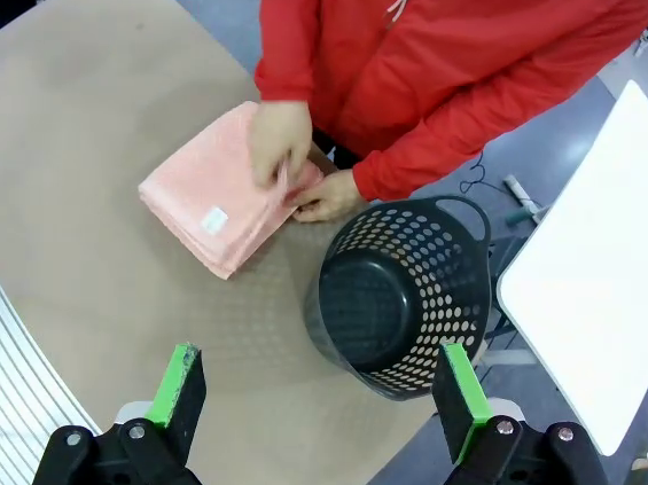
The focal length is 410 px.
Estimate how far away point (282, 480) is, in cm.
59.8
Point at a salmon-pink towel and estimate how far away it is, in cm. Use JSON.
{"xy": [218, 203], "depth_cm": 61.2}
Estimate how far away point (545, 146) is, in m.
2.117
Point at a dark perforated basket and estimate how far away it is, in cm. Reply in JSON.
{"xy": [403, 298], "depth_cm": 70.5}
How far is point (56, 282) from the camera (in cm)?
59.7
